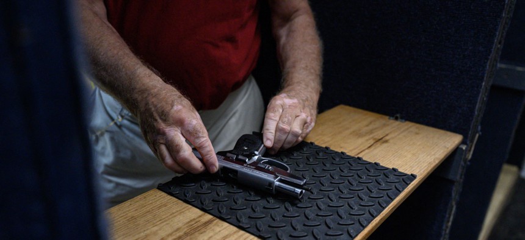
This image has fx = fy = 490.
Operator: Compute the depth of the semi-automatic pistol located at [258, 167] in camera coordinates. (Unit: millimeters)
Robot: 688 mm
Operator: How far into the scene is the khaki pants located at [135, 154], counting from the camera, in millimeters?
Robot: 1059 mm
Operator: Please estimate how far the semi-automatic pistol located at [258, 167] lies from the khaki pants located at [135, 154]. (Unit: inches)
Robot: 18.0 in
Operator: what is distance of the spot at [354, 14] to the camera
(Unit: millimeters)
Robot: 1042 mm
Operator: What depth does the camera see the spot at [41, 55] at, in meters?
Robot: 0.329 m
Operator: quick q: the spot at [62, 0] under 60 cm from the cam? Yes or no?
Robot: yes
